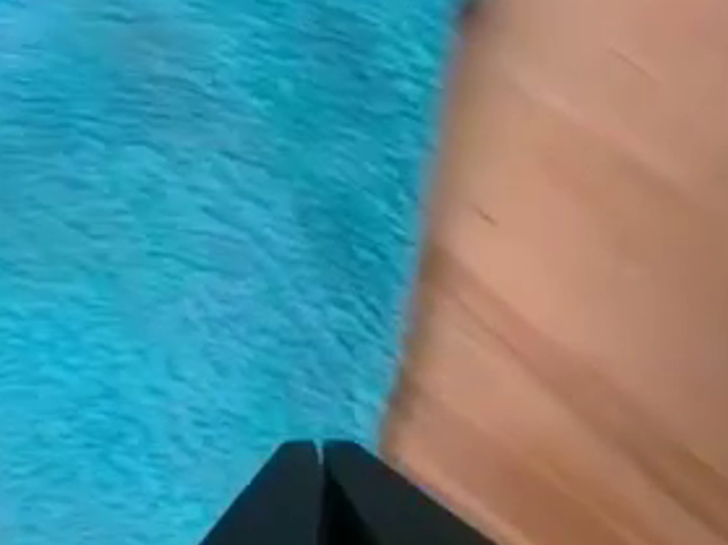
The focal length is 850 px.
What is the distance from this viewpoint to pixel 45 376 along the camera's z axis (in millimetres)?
196

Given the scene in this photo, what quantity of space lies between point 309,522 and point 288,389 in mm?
99

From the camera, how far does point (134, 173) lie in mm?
191

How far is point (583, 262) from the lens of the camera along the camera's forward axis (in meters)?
0.166

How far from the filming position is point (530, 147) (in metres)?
0.173

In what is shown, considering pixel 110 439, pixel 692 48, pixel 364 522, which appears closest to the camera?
pixel 364 522

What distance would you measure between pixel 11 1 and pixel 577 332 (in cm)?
15.1

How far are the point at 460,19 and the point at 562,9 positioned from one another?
20 mm

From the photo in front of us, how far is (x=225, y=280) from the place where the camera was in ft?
0.602

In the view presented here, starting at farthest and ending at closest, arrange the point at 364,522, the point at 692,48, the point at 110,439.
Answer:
the point at 110,439 > the point at 692,48 > the point at 364,522

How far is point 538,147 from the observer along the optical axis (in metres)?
0.172

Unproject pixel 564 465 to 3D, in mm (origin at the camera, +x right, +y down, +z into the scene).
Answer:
(37, 36, 161)

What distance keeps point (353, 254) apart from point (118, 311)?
5.8 cm

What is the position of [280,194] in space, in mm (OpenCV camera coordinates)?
(-18, -16, 181)

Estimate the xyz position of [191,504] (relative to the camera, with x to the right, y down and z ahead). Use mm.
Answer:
(-38, 52, 182)

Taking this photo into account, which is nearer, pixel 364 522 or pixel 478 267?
pixel 364 522

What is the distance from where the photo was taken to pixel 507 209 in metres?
0.173

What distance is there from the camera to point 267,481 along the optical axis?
9.0 cm

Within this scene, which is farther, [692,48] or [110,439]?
[110,439]

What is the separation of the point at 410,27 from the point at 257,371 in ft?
0.251

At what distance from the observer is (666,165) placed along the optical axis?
0.536 ft

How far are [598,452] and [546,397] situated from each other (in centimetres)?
1.3

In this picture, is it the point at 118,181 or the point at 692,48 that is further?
the point at 118,181
